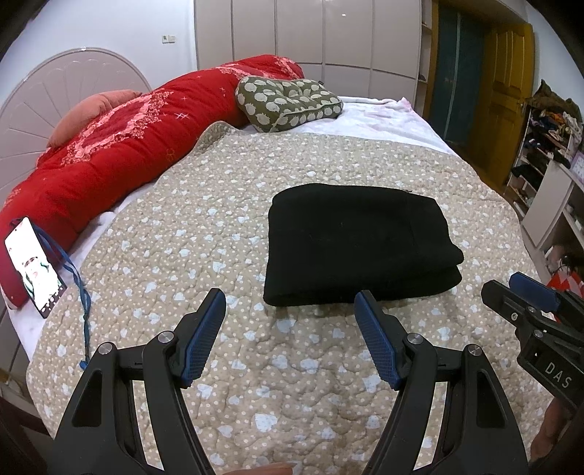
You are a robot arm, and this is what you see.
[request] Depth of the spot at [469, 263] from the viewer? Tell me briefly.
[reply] Estimated at 24.1 centimetres.
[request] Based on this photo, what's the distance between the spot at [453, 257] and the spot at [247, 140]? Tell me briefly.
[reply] roughly 51.8 centimetres
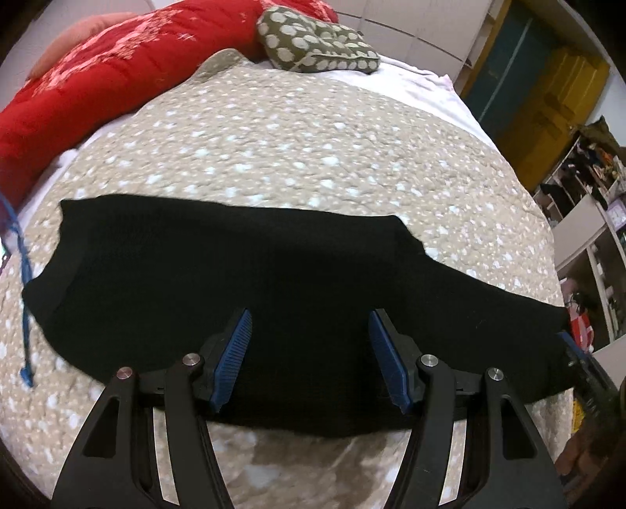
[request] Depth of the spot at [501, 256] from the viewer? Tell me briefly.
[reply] Estimated at 23.7 centimetres.
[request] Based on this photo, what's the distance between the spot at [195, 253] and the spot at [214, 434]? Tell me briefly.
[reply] roughly 11.5 centimetres
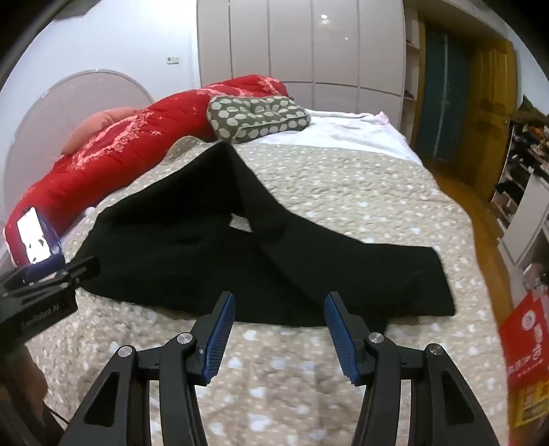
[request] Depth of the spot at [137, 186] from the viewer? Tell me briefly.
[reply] Estimated at 45.8 centimetres.
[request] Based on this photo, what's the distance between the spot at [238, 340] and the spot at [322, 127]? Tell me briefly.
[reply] roughly 87.7 centimetres
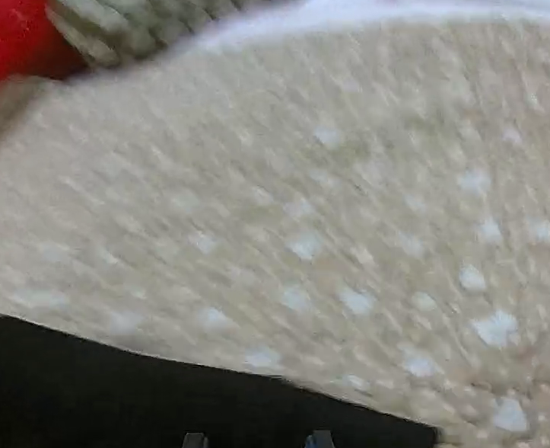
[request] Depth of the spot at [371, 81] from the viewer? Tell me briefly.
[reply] Estimated at 35.5 centimetres.
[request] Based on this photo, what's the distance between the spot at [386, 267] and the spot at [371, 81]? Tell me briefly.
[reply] roughly 20.1 centimetres
